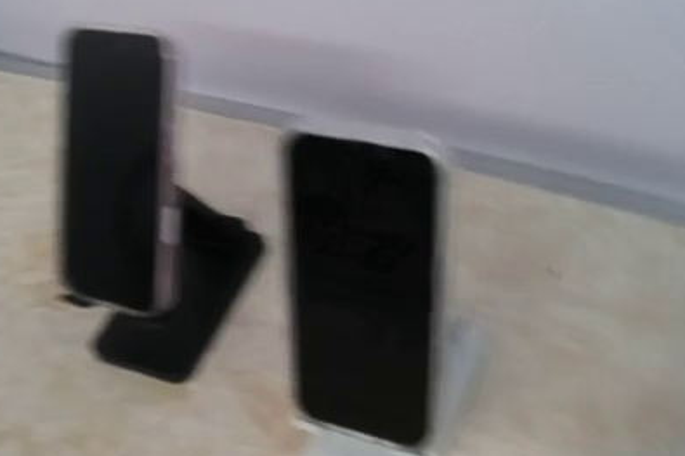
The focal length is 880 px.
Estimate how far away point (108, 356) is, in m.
0.519
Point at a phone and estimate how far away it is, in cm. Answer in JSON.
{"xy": [120, 224], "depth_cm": 46.3}
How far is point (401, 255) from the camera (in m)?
0.359
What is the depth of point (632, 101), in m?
0.492
